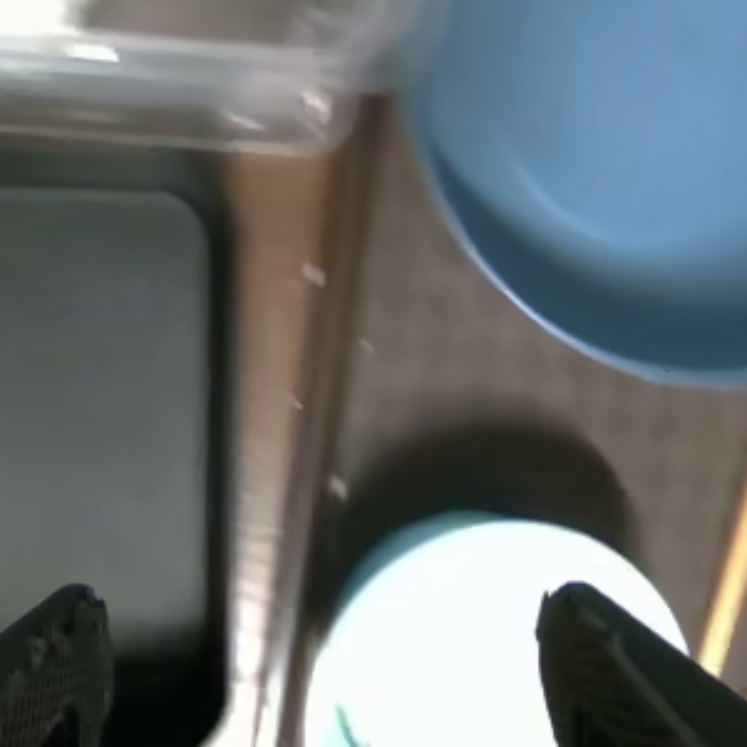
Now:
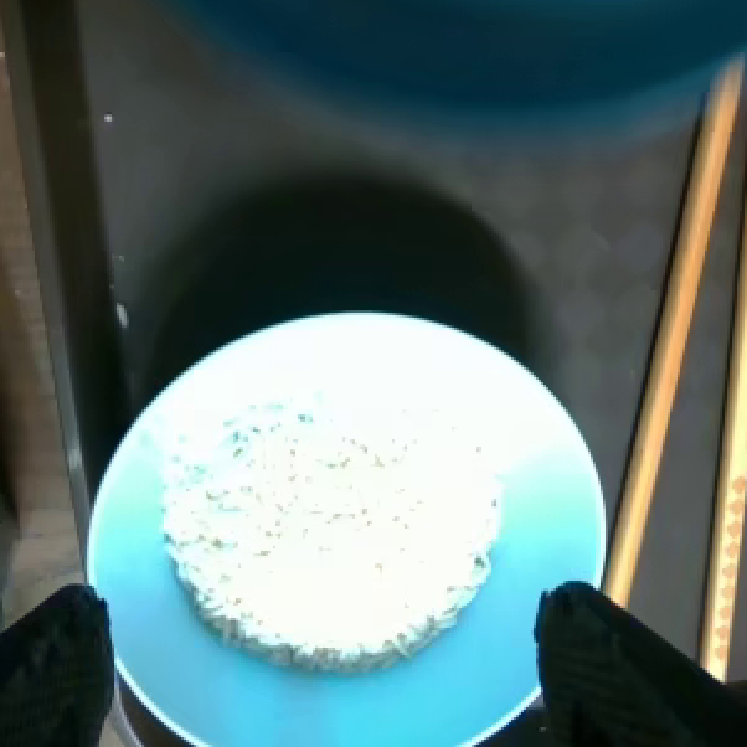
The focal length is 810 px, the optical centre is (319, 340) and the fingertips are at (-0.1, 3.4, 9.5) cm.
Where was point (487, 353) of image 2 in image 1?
[600, 551]
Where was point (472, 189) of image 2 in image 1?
[606, 443]
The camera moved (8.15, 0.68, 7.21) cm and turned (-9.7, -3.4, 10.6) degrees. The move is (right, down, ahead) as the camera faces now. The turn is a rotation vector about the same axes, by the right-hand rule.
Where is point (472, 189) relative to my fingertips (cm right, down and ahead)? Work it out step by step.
Match in image 1: (606, 443)
Lens distortion: small
With the camera's turn undone = (606, 443) rotated by (9.7, 3.4, -10.6) degrees = (662, 247)
Parallax in x = 662 − 472 = 190 px
Pixels from centre = 662 − 319 = 343 px
Depth = (focal length × move right − pixels from centre × move ahead) ÷ parallax = (810 × 8.15 − 343 × 7.21) ÷ 190 = (6601.5 − 2473.03) ÷ 190 = 4128.47 ÷ 190 = 21.7 cm
Right of the camera = (x − centre x) × depth ÷ focal length = (472 − 319) × 21.7 ÷ 810 = 4.1 cm
Down from the camera = (y − centre y) × depth ÷ focal length = (189 − 340) × 21.7 ÷ 810 = -4.0 cm
Offset = (right, down, depth) − fingertips = (4.1, -4.0, 21.7) − (-0.1, 3.4, 9.5) = (4.2, -7.4, 12.2) cm
Between the fingers? no
